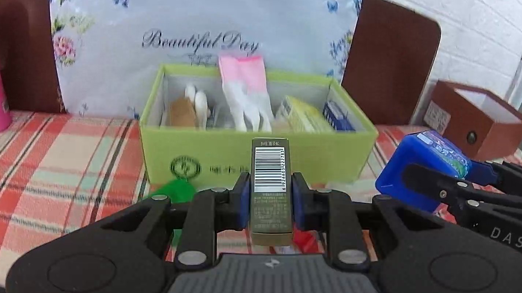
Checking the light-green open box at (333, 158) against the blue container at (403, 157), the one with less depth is the blue container.
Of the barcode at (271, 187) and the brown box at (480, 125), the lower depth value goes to the barcode.
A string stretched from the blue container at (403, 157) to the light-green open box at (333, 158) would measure 0.15 meters.
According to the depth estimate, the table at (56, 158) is 0.28 meters from the camera.
